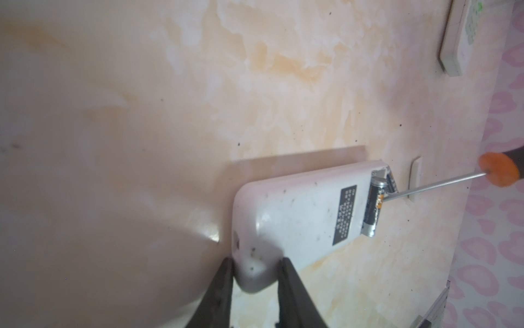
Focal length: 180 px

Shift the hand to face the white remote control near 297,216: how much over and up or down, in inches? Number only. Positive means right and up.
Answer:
+0.9, +0.9
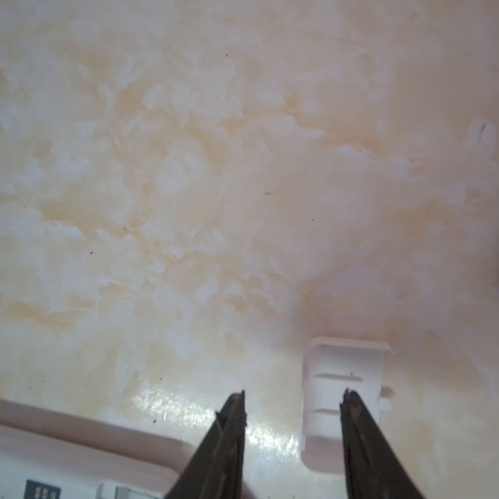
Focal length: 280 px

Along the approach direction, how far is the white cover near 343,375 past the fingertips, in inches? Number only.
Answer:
1.2
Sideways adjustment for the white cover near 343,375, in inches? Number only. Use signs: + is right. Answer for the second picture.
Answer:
+1.0
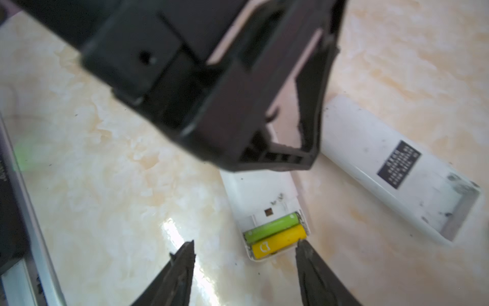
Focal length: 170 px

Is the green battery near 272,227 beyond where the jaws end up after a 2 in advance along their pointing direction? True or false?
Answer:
False
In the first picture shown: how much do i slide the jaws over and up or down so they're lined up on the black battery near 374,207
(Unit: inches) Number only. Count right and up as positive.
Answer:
+3.5, +0.0
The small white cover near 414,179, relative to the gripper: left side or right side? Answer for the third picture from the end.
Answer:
right
